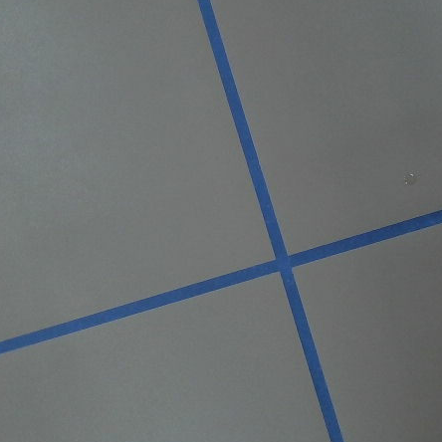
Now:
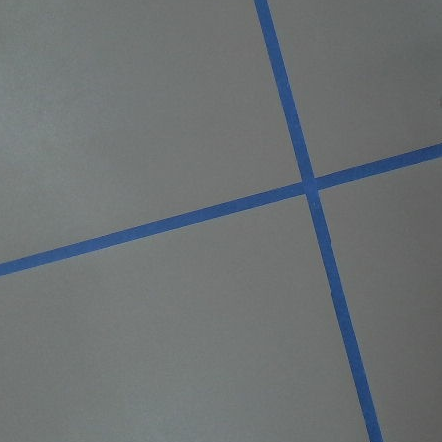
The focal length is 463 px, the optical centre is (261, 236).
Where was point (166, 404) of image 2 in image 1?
out of view
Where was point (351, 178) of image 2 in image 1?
[324, 255]
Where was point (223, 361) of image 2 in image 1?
[206, 436]
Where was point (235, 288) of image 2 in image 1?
[215, 364]
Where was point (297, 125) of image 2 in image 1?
[269, 205]
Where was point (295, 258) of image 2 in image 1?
[272, 333]
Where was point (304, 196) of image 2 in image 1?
[278, 273]
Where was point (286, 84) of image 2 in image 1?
[257, 165]
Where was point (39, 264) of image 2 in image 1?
[24, 345]
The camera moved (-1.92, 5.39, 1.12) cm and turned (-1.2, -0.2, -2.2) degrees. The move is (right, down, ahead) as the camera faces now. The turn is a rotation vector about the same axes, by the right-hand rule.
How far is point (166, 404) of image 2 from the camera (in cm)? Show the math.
In image 1: out of view, so can't triangulate
Depth ≈ 37.9 cm
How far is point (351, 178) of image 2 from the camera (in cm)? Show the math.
In image 1: (324, 255)
Lens distortion: small
Without the rotation = (324, 255) rotated by (1.2, 0.2, 2.2) degrees = (325, 248)
Shift in y = 248 - 178 = 70 px
Pixels from centre = 248 - 236 = 12 px
Depth = (focal length * move down - pixels from centre * move ahead) / shift = (463 * 5.39 - 12 * 1.12) / 70 = (2495.57 - 13.44) / 70 = 2482.13 / 70 = 35.5 cm
